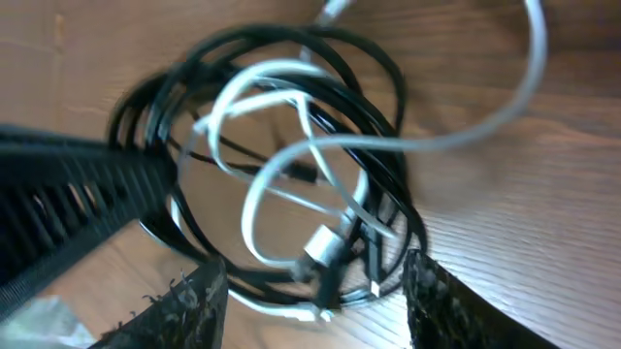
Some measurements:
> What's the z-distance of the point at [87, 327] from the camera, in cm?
64.7 centimetres.
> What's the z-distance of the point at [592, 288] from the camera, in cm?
17.4 centimetres.
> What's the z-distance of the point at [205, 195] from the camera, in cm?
38.9 centimetres.
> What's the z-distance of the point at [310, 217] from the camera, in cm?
29.1 centimetres.
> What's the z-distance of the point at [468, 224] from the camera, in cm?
21.1 centimetres.
